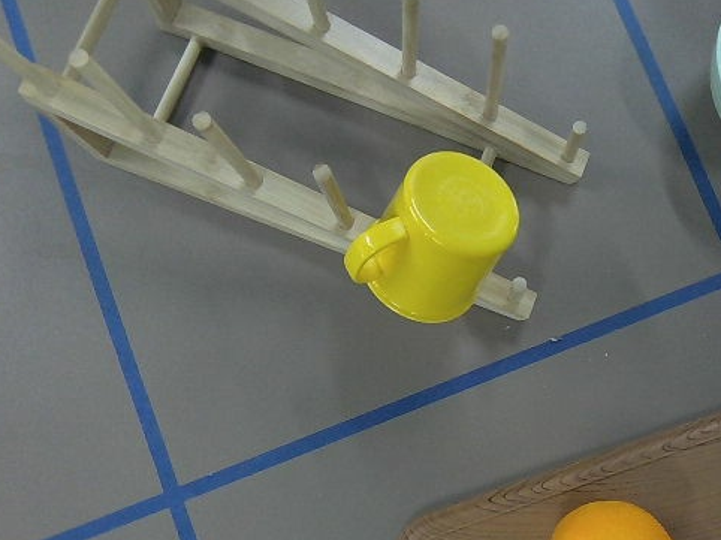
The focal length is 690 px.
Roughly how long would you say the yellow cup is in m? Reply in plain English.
I'd guess 0.094 metres.
